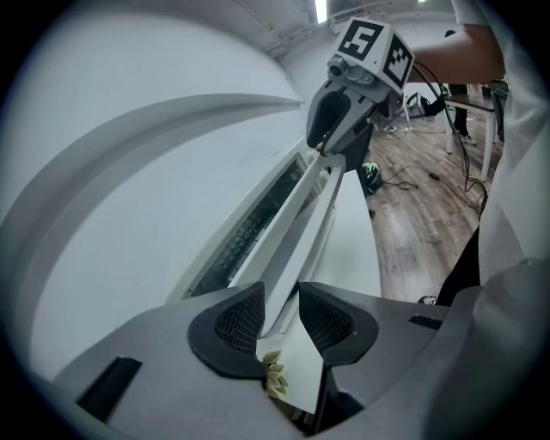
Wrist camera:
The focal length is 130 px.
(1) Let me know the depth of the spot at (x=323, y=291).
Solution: 7.6 cm
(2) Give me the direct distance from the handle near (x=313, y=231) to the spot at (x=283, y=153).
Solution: 20.2 cm
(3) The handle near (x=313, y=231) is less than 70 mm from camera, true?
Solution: no
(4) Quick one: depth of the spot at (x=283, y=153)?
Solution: 25.4 cm
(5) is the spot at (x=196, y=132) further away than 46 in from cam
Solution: no
